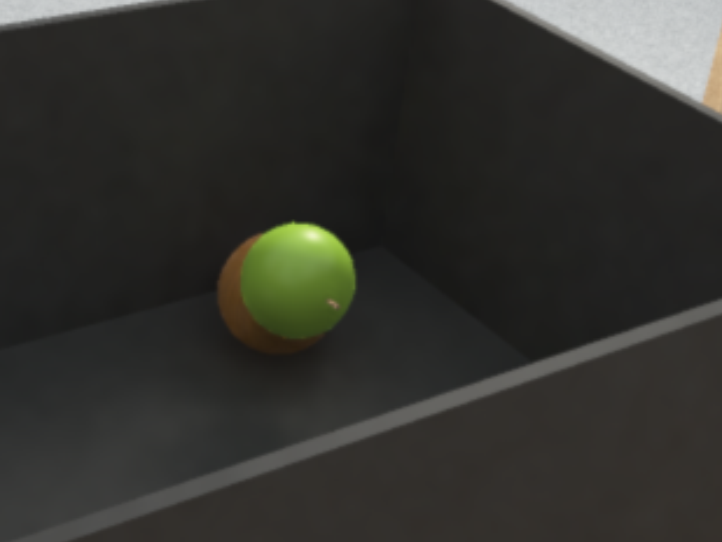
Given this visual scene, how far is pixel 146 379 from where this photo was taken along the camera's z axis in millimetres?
932

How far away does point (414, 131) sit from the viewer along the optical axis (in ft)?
3.43

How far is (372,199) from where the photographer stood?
1.08 metres

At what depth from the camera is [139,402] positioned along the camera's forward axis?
91.1cm

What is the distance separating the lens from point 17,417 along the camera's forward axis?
2.899 ft

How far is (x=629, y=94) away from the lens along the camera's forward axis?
2.882ft
